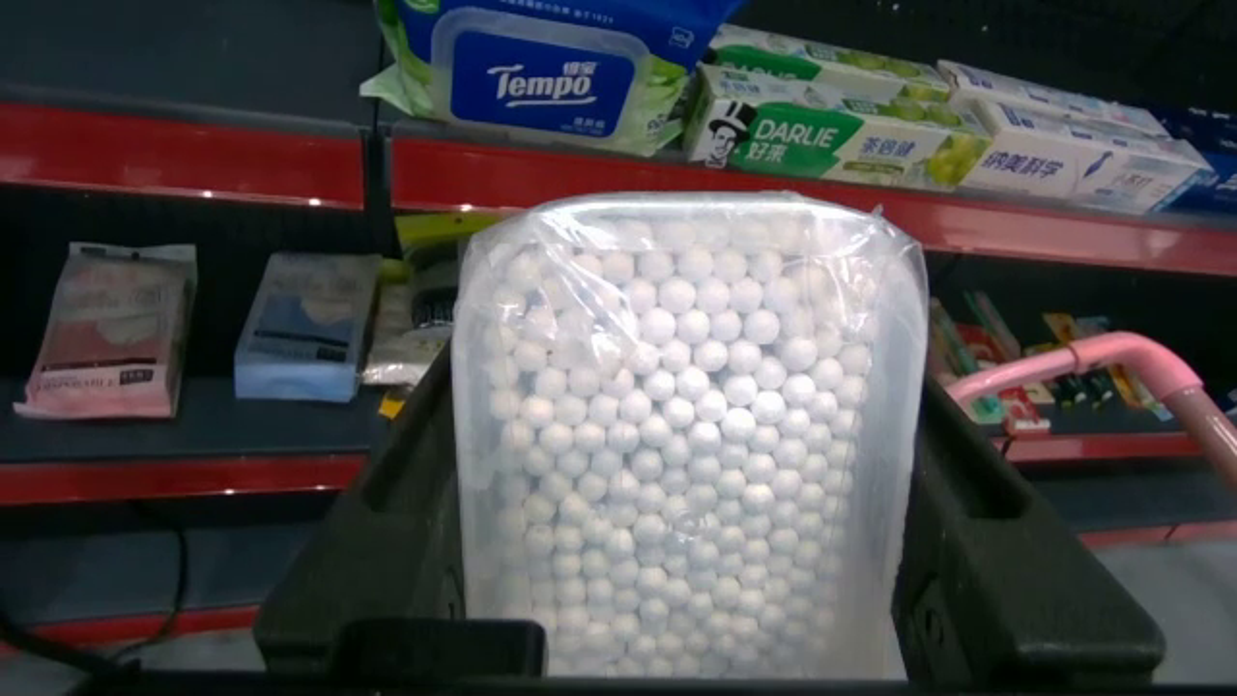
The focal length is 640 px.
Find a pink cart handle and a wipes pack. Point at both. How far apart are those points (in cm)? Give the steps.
Pink cart handle: at (1114, 348), depth ≈ 51.6 cm
Wipes pack: at (298, 348), depth ≈ 69.6 cm
Difference across the image ≈ 74.5 cm
Depth difference = 69.6 - 51.6 = 18.0 cm
Straight-line distance = sqrt(difference across the image^2 + depth difference^2) = sqrt(74.5^2 + 18.0^2) = 76.6 cm
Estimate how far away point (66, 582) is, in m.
0.876
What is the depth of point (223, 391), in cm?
69.3
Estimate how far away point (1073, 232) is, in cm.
53.5
